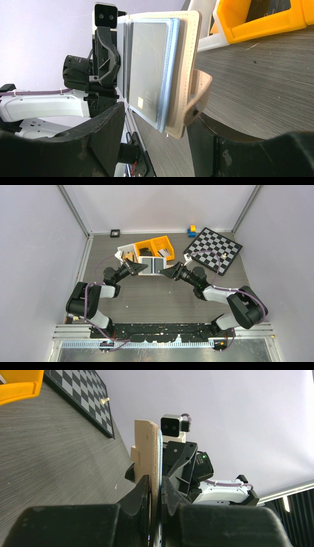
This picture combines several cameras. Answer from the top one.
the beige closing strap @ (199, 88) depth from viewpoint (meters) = 0.104
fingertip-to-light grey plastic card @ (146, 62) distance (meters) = 0.042
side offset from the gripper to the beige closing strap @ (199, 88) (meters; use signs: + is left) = -0.030
